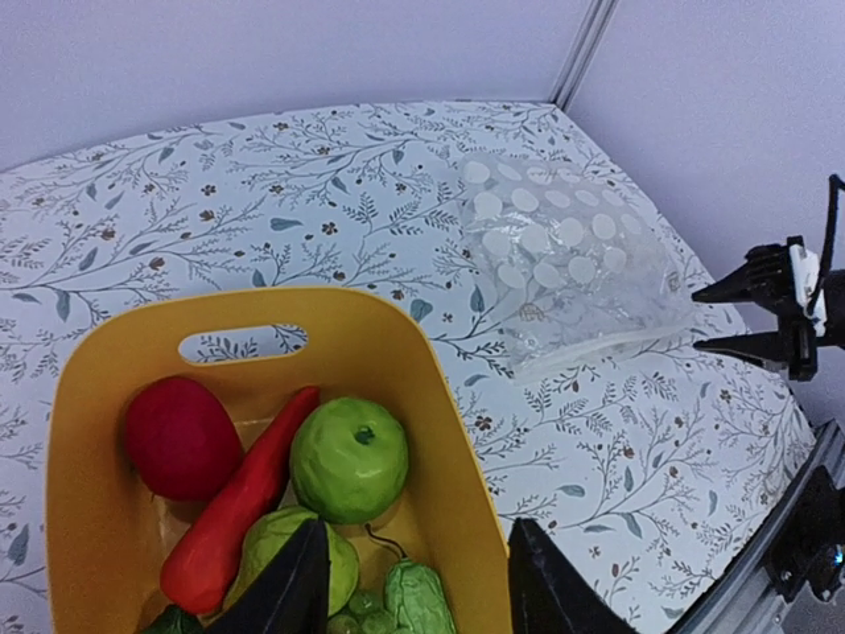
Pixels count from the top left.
Measured from the gripper fingertips, where does the green apple sit? Use centimetres and the camera axes x right, y down, z forward, and give x, y, z.
(-4.0, 3.0, 14.5)
The camera defines the axes x right, y down, z forward. What's the position of the red chili relative to it in centimetres?
(-10.5, 11.2, 24.3)
